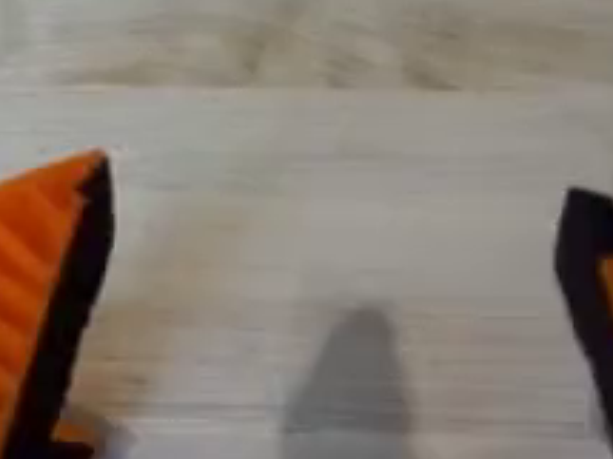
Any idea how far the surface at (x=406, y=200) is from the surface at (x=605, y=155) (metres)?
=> The distance is about 0.081 metres.
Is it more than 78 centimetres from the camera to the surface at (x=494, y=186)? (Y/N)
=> N
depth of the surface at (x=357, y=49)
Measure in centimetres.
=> It's 43.7 centimetres away.
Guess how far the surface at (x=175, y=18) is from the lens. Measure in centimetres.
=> I'd say 45.1 centimetres.
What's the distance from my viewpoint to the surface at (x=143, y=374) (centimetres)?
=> Roughly 41.5 centimetres.
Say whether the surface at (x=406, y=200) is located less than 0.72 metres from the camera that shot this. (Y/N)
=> Y
